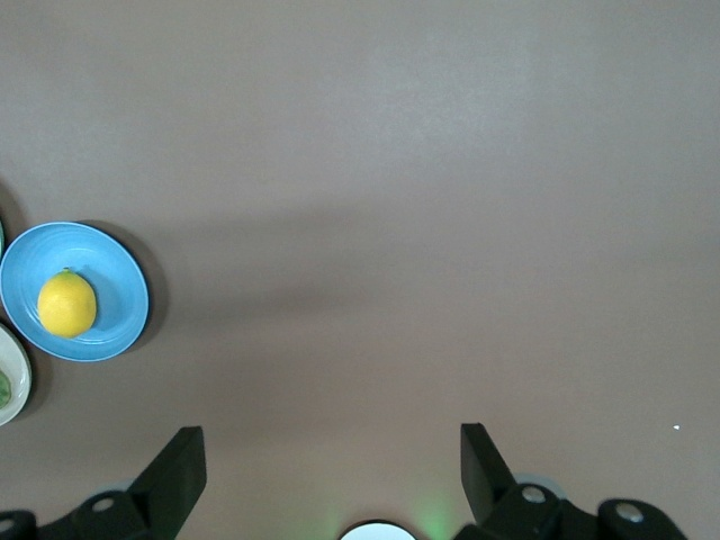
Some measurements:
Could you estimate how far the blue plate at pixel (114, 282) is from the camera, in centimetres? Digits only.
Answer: 59.2
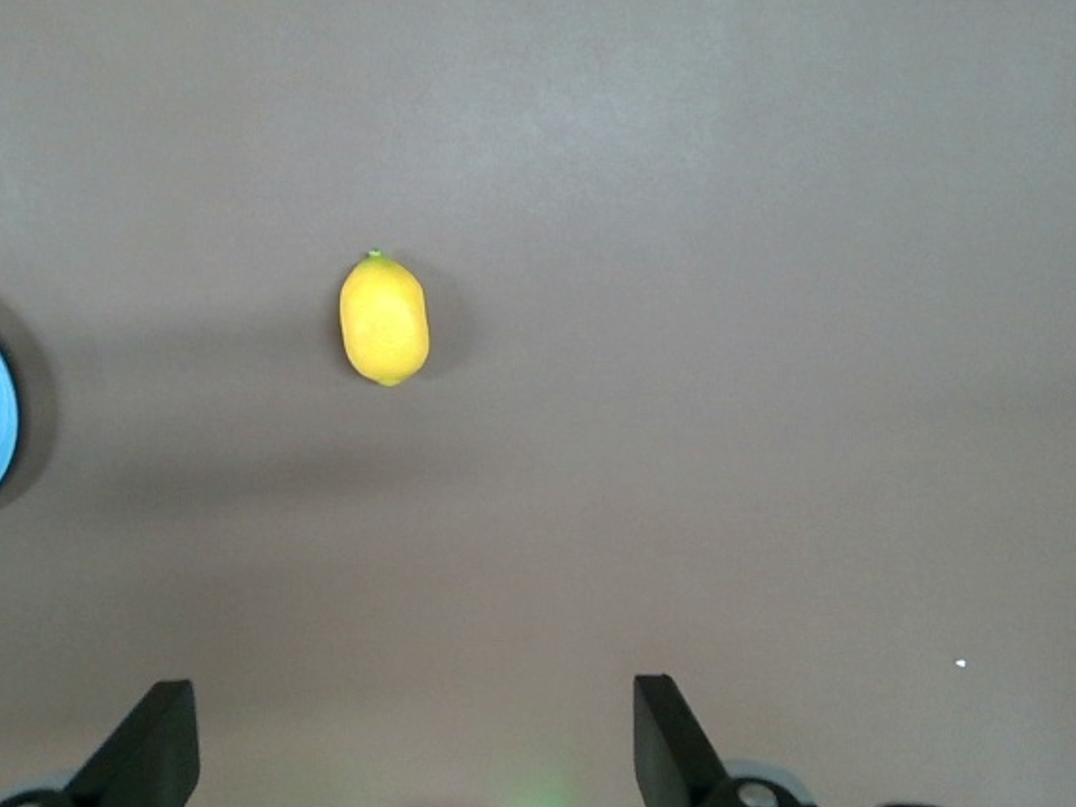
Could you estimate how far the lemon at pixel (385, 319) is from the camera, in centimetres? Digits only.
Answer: 49.0
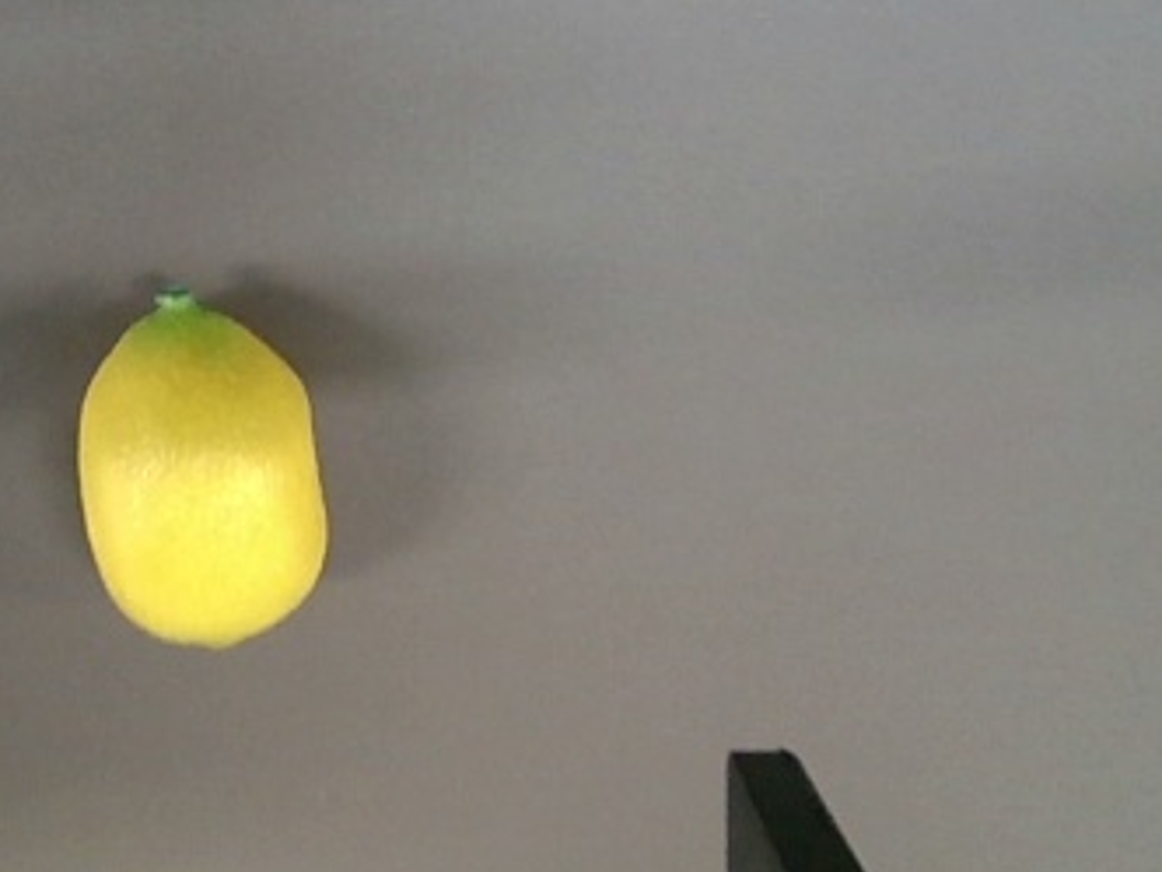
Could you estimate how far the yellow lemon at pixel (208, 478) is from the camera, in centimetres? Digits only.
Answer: 31.4
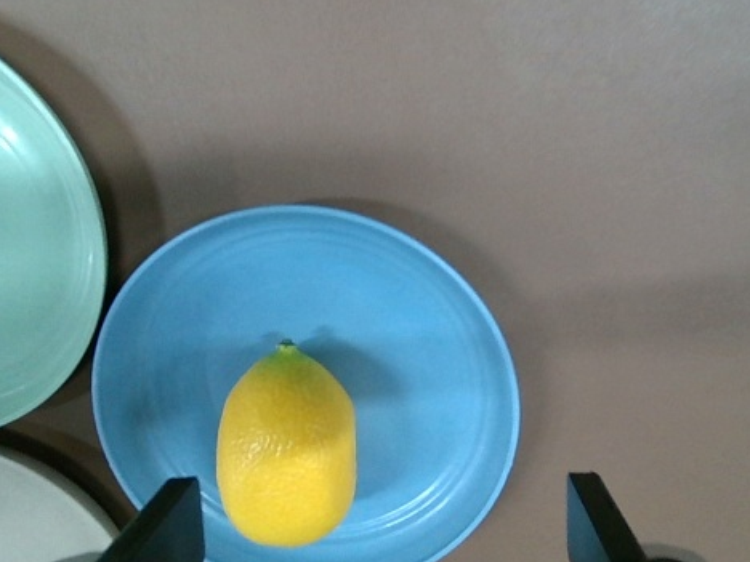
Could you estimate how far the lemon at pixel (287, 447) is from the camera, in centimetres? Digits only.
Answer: 25.3
